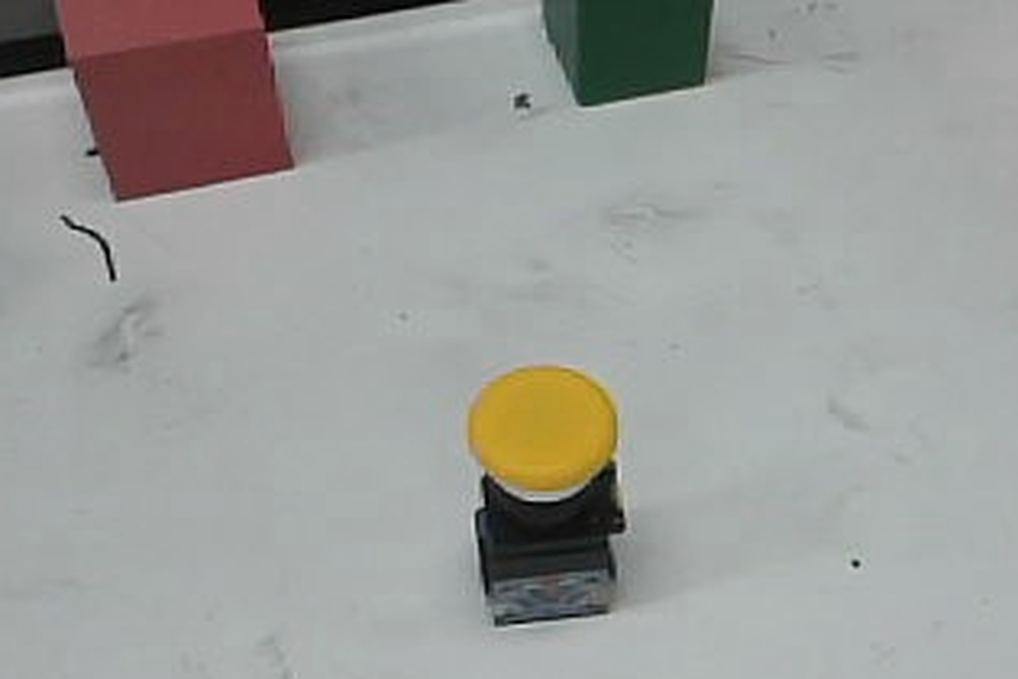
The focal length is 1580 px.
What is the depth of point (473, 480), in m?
0.475
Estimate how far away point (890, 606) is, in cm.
45.9
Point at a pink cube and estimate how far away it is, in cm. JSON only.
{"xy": [166, 46], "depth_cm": 48.5}
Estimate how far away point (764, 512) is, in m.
0.475
